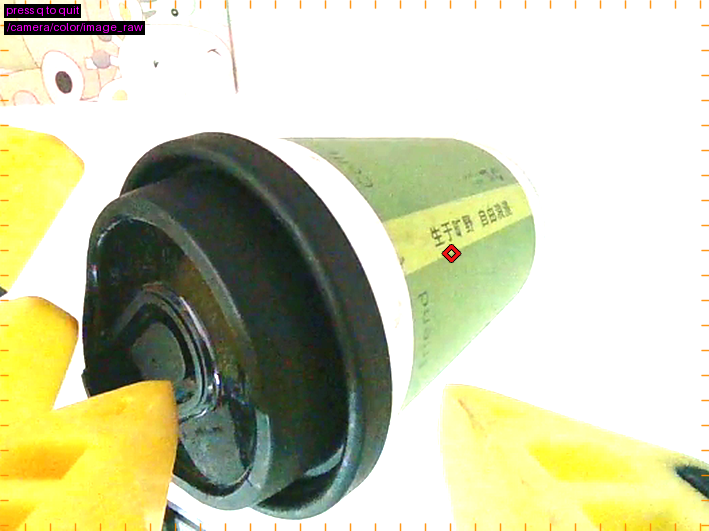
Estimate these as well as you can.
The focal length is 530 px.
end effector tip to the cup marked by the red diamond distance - 52mm
